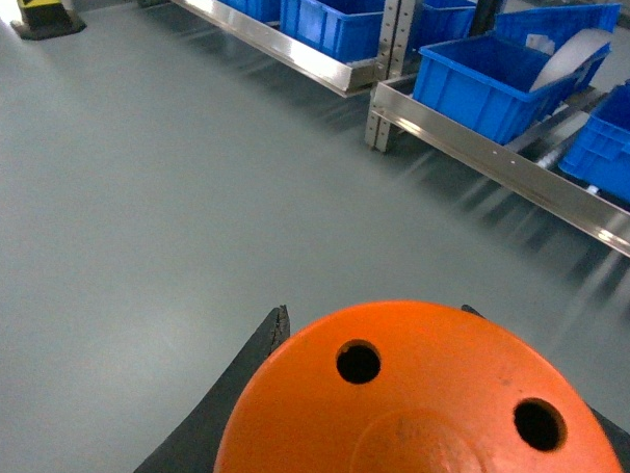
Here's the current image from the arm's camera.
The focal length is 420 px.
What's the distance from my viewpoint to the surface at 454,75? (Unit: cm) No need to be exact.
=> The estimated depth of the surface at 454,75 from the camera is 118 centimetres.
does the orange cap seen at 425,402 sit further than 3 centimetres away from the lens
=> Yes.
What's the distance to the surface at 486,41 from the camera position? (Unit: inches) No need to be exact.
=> From where the picture was taken, the surface at 486,41 is about 58 inches away.
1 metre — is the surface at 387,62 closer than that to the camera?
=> No.
